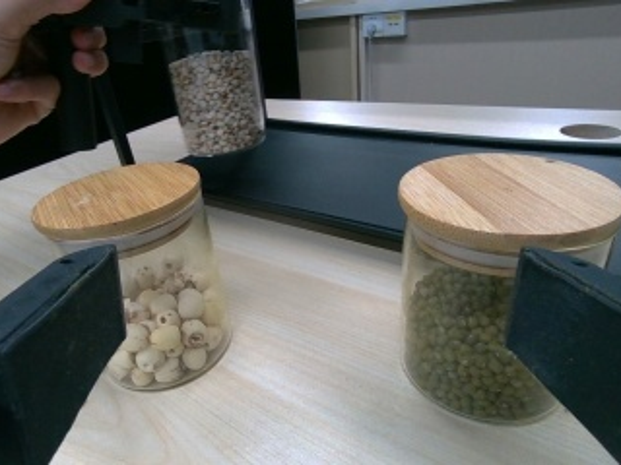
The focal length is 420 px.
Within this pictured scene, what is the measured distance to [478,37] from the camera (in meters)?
1.799

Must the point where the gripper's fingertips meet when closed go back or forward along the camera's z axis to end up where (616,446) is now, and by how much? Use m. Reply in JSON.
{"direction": "back", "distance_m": 0.037}

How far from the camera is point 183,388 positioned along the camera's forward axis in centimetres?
19.5

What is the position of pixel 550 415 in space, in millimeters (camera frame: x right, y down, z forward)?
(93, 72, 173)

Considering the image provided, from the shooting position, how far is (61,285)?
0.226 ft

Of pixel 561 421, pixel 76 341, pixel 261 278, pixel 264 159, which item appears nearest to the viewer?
pixel 76 341

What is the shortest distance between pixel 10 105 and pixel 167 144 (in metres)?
0.286

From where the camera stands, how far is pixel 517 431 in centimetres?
16.8

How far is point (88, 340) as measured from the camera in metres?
0.074

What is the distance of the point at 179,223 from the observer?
0.175m

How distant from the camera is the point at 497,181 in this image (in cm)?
17.1

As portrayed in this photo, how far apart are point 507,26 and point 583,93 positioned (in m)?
0.387

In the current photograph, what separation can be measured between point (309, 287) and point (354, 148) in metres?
0.236

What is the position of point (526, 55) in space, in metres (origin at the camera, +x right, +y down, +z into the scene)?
(0.842, -0.697, 1.720)

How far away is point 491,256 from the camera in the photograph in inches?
5.67

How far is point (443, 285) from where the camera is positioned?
15.8 cm

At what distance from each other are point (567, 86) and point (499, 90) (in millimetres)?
240

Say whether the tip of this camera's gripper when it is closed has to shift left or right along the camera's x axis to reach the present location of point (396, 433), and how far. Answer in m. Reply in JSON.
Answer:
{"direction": "right", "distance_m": 0.034}

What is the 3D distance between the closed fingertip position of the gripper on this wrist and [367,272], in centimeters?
16.0

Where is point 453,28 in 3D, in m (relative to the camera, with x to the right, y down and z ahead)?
(0.601, -0.871, 1.841)

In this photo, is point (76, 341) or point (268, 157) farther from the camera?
point (268, 157)

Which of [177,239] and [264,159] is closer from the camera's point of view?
[177,239]

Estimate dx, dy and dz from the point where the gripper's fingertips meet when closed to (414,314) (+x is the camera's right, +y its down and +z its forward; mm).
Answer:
(42, 27, 61)

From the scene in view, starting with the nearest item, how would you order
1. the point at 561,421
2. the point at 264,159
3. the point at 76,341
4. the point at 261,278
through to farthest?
1. the point at 76,341
2. the point at 561,421
3. the point at 261,278
4. the point at 264,159

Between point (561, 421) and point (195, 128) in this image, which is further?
point (195, 128)

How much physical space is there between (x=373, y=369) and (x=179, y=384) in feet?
0.301

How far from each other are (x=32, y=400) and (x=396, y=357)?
6.74 inches
